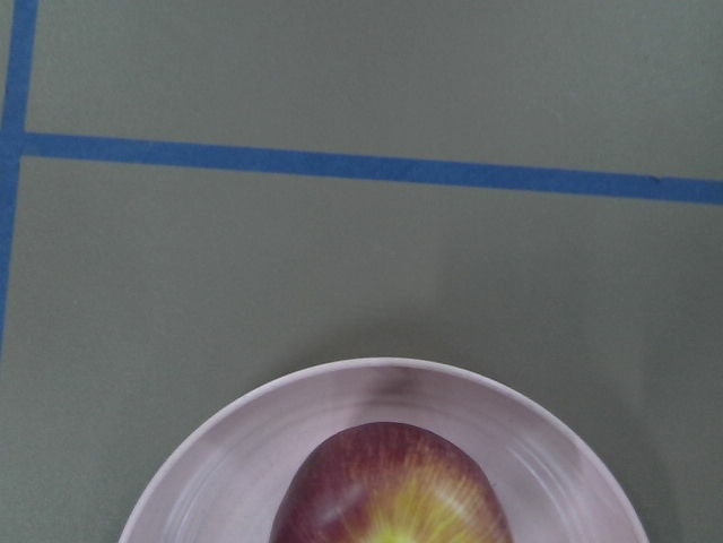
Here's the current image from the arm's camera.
what is distance between the spot at (501, 249) and the spot at (493, 436)
I need it in millimeters. 75
what depth is the spot at (493, 436) at
I need it in millimeters. 202
Estimate the real-world distance between the spot at (373, 127) and the spot at (464, 101). I need it in millimeters. 40
Where along the depth axis is the spot at (555, 109), counting from the camera? I need it in millimeters. 220
